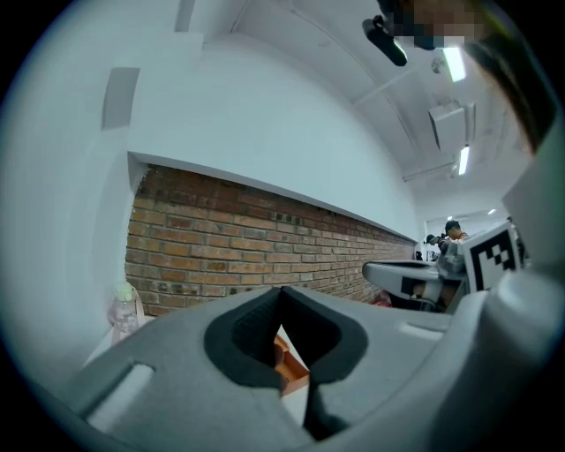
Of the spot at pixel (369, 118) and the spot at pixel (345, 141), the one with the larger depth is the spot at pixel (369, 118).
Ranking the spot at pixel (220, 247) and the spot at pixel (343, 127) by depth, the farther comes out as the spot at pixel (343, 127).
The scene depth at the spot at pixel (318, 145) is 0.808 meters.
Checking the spot at pixel (349, 296) against the spot at pixel (199, 266), the one with less depth is the spot at pixel (199, 266).
